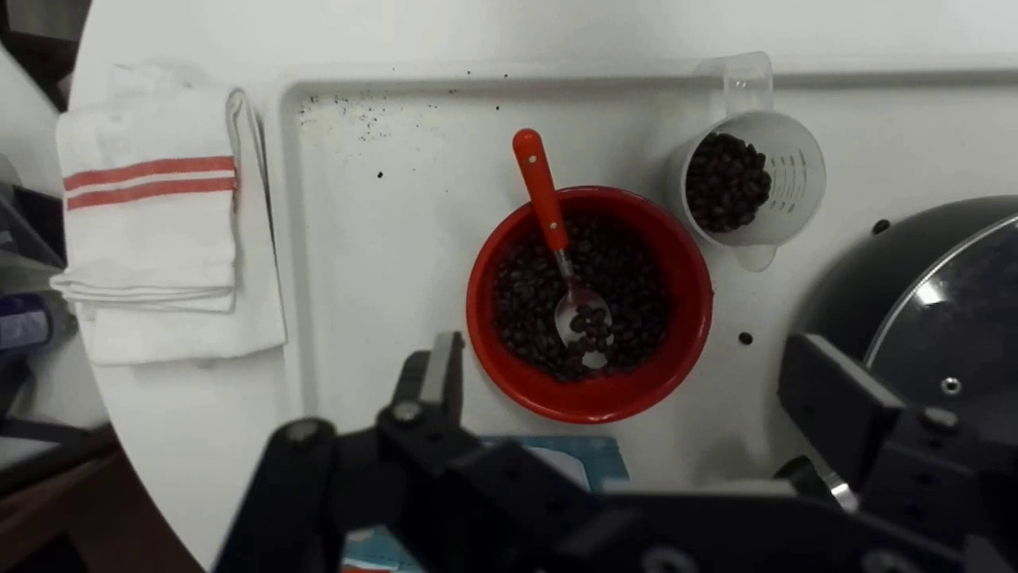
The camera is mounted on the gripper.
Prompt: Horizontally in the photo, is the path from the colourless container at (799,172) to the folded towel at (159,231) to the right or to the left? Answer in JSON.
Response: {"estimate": "left"}

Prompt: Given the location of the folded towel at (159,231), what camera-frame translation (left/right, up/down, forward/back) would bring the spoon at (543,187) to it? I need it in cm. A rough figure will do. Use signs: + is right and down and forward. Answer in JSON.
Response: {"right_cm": -26, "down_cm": 2, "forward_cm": 7}

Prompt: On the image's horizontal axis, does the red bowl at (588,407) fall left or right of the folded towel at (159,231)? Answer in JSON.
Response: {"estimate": "right"}

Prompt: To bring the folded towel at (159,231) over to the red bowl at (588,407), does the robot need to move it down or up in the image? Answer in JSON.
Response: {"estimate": "down"}

